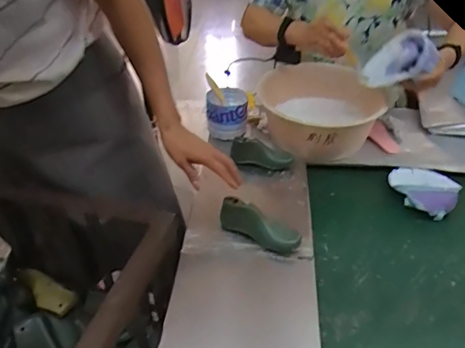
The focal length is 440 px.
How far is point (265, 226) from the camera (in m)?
0.777
